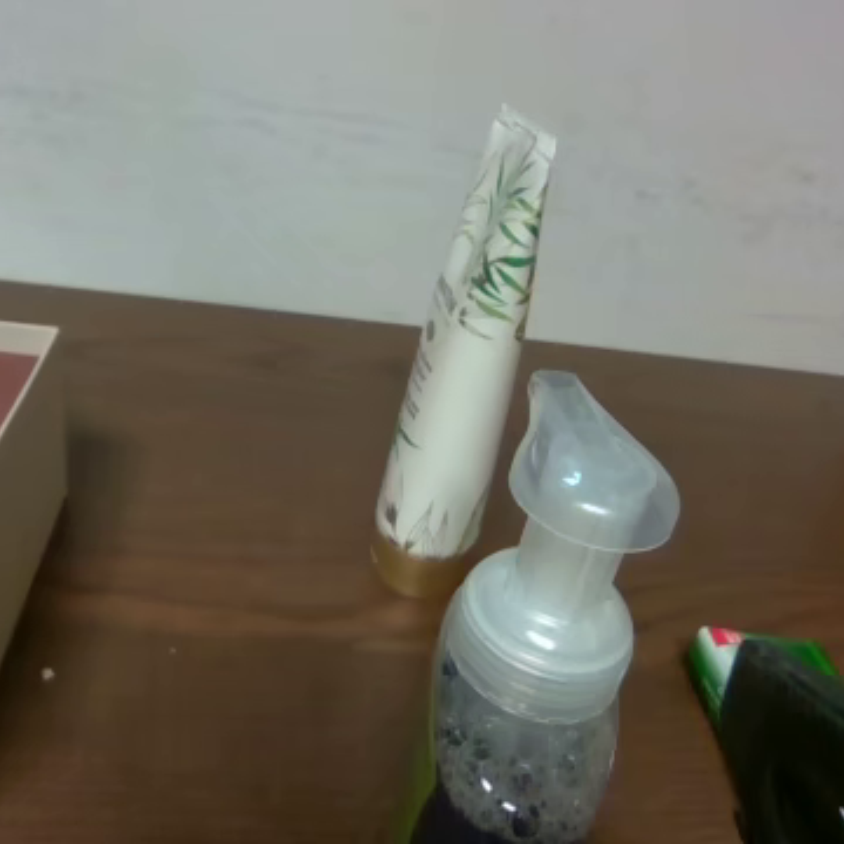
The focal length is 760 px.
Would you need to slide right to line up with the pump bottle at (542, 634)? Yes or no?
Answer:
yes
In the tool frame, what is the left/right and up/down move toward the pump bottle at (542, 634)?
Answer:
right: 0.043 meters; down: 0.040 meters
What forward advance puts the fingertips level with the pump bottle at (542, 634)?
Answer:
about 0.060 meters
